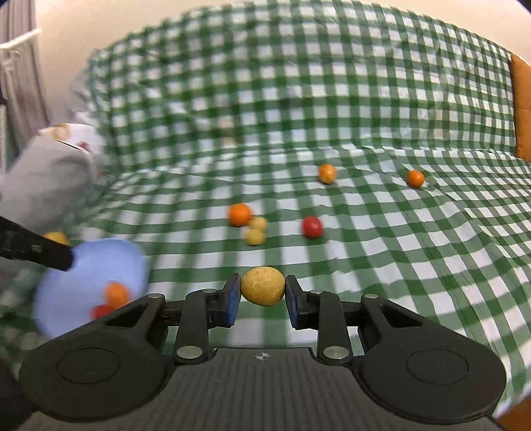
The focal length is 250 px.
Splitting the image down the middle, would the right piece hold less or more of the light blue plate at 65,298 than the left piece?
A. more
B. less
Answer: B
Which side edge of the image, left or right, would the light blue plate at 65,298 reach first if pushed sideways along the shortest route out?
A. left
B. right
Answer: A
